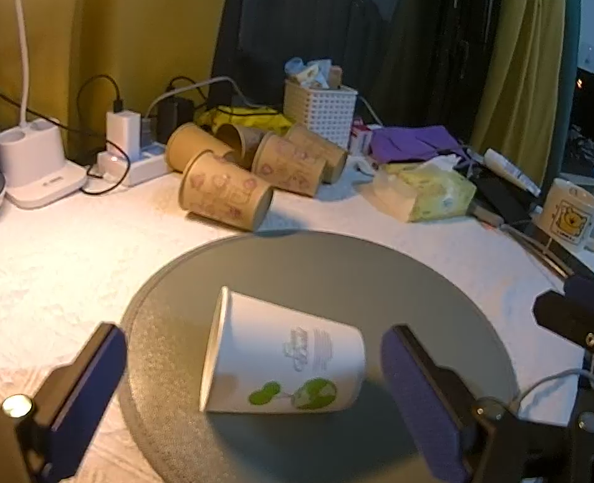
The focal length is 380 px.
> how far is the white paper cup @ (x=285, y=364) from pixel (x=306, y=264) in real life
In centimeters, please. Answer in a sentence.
The distance of pixel (x=306, y=264) from the white paper cup @ (x=285, y=364) is about 18.1cm.
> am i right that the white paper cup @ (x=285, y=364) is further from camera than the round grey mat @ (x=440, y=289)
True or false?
false
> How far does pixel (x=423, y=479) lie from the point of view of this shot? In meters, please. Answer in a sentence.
Measured from the camera, pixel (x=423, y=479) is 0.187m away.
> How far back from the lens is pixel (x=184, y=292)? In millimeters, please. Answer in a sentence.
Relative to the camera, pixel (x=184, y=292) sits at a depth of 295mm.
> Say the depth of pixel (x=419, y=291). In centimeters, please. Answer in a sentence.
Seen from the camera, pixel (x=419, y=291) lies at a depth of 35.2cm.
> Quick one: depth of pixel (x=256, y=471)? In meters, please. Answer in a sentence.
From the viewpoint of this photo, pixel (x=256, y=471) is 0.181m away.
